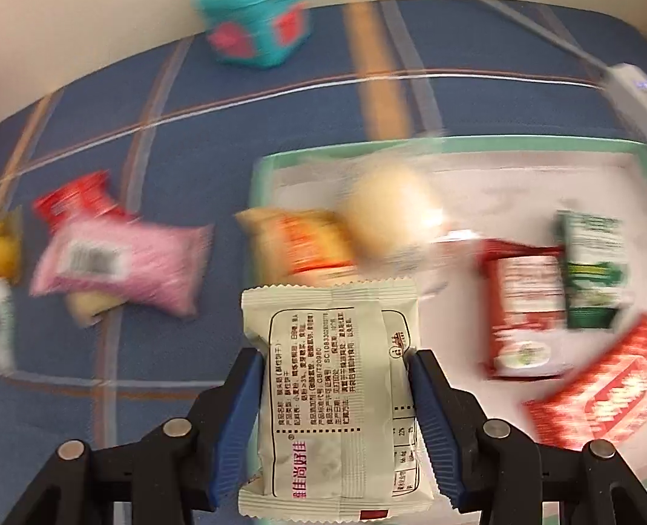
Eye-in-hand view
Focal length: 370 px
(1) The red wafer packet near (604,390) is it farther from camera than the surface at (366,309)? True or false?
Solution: True.
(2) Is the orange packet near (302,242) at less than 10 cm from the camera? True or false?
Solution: False.
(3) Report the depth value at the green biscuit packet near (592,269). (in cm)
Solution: Along the camera's viewing axis, the green biscuit packet near (592,269) is 17.1 cm out.
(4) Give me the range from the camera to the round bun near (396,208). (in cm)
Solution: Along the camera's viewing axis, the round bun near (396,208) is 18.4 cm out.
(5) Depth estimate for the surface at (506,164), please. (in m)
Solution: The range from the camera to the surface at (506,164) is 0.230 m.
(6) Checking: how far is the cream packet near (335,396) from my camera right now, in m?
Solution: The estimated depth of the cream packet near (335,396) from the camera is 0.108 m.
